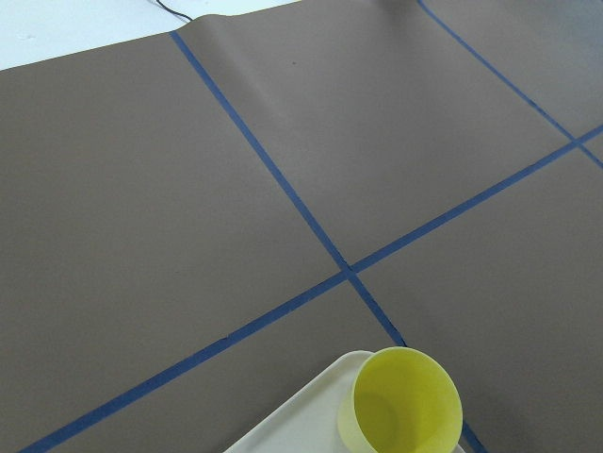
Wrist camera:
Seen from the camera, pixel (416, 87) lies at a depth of 0.597 m.
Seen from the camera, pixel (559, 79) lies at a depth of 0.665 m.
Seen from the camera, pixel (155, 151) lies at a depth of 0.468 m.
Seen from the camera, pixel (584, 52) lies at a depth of 0.720 m.
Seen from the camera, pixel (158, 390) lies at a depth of 0.347 m.
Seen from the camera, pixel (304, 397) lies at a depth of 0.357 m.
